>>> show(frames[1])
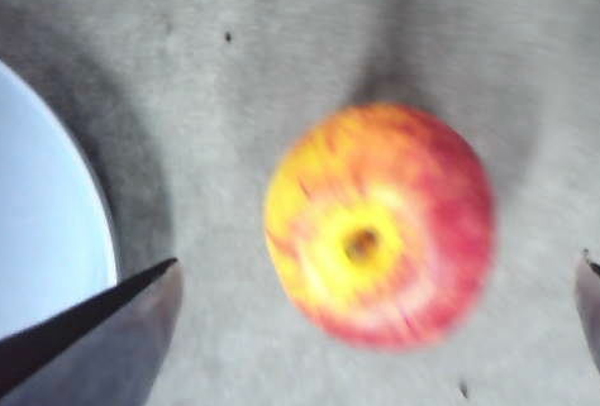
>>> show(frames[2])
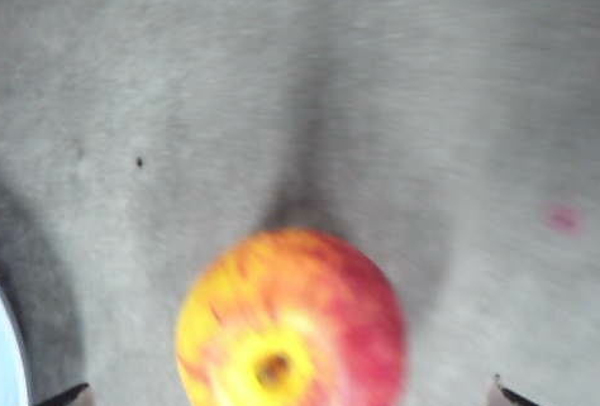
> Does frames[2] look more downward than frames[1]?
no
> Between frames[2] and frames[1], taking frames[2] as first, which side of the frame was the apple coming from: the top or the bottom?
the bottom
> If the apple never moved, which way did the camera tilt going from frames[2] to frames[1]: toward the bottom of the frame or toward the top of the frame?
toward the bottom of the frame
